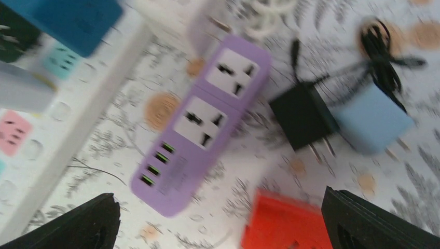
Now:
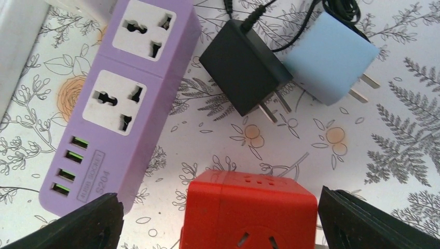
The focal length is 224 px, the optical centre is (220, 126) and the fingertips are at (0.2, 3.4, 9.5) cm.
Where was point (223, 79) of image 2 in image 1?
[285, 120]
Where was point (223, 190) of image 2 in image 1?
[285, 207]
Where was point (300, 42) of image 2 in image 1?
[350, 103]
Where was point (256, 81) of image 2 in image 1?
[313, 128]
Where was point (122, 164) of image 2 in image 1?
[199, 171]
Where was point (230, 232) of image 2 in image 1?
[283, 239]
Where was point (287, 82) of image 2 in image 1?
[334, 131]
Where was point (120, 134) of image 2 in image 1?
[201, 148]
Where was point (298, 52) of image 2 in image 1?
[347, 111]
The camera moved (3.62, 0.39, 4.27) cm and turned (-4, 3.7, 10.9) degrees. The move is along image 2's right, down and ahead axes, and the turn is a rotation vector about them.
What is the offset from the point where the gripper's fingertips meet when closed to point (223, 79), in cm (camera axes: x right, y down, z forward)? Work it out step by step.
Same point in image 1: (285, 120)
Lens distortion: small
Without the rotation = (285, 120) rotated by (4, -3.7, -10.9) degrees = (266, 94)
Disparity in x = 266 - 223 = 43 px
Pixels from centre = 266 - 220 = 46 px
Depth = (focal length · move right - pixels from centre · move ahead) / disparity = (224 · 3.62 - 46 · 4.27) / 43 = (810.88 - 196.42) / 43 = 614.46 / 43 = 14.3 cm
Right of the camera = (x - centre x) · depth / focal length = (223 - 220) · 14.3 / 224 = 0.2 cm
Down from the camera = (y - centre y) · depth / focal length = (79 - 126) · 14.3 / 224 = -3.0 cm
From the fingertips = (right, down, depth) - fingertips = (0.2, -3.0, 14.3) - (0.2, 3.4, 9.5) = (0.0, -6.4, 4.8) cm
Between the fingers? no
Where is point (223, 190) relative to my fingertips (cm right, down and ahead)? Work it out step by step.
Same point in image 1: (285, 207)
Lens distortion: small
Without the rotation = (285, 207) rotated by (4, -3.7, -10.9) degrees = (281, 177)
Disparity in x = 281 - 223 = 58 px
Pixels from centre = 281 - 220 = 61 px
Depth = (focal length · move right - pixels from centre · move ahead) / disparity = (224 · 3.62 - 61 · 4.27) / 58 = (810.88 - 260.47) / 58 = 550.41 / 58 = 9.5 cm
Right of the camera = (x - centre x) · depth / focal length = (223 - 220) · 9.5 / 224 = 0.1 cm
Down from the camera = (y - centre y) · depth / focal length = (190 - 126) · 9.5 / 224 = 2.7 cm
From the fingertips = (right, down, depth) - fingertips = (0.1, 2.7, 9.5) - (0.2, 3.4, 9.5) = (-0.1, -0.7, 0.0) cm
Between the fingers? yes
